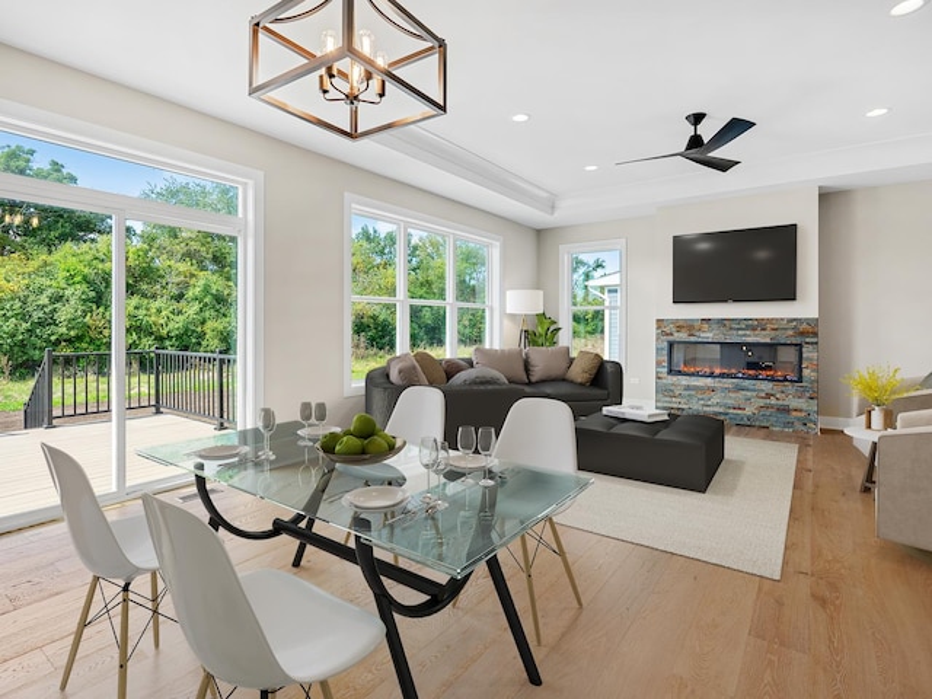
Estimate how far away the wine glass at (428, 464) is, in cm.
167.1
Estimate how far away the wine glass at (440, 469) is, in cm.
170.8
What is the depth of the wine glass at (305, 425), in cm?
227.1
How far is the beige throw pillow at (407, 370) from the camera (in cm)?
442.2
